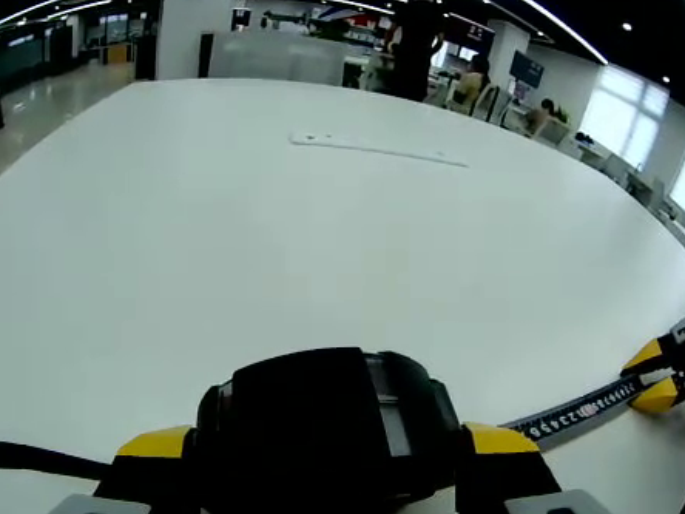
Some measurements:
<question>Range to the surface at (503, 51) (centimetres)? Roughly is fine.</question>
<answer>480</answer>
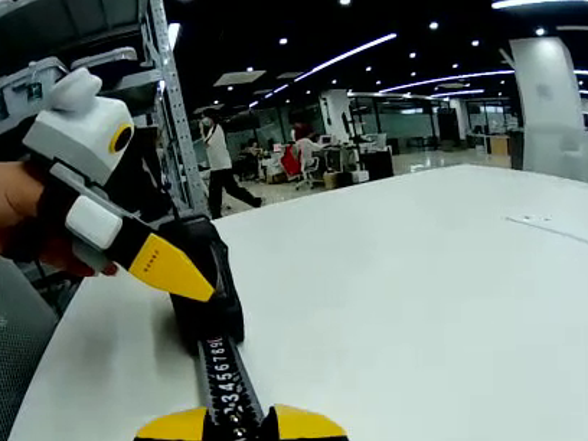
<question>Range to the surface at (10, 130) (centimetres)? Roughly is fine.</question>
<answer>68</answer>
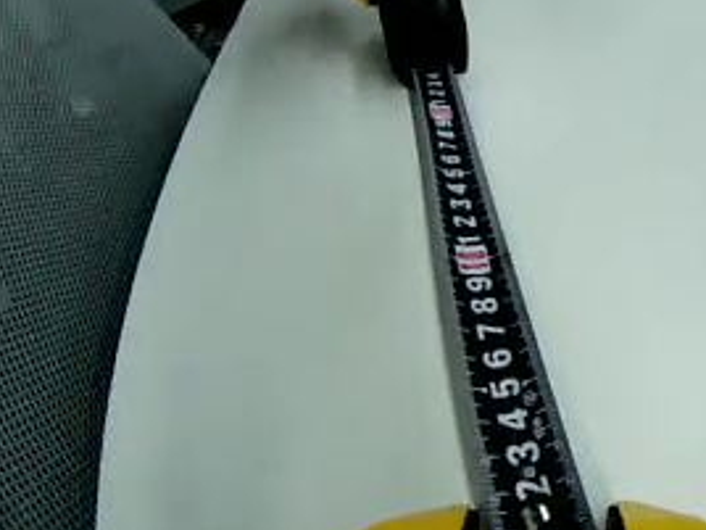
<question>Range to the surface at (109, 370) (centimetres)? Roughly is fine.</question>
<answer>25</answer>
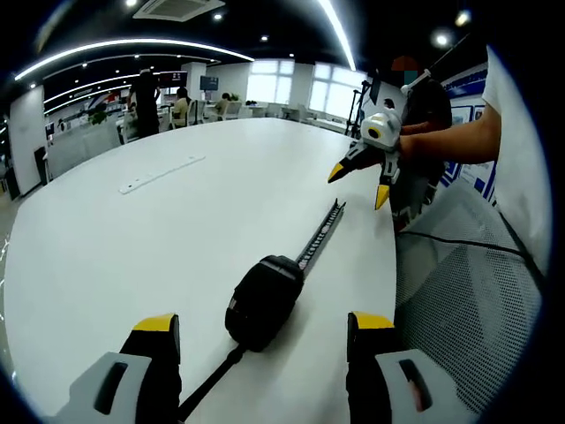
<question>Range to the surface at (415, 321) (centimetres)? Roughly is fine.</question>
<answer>18</answer>
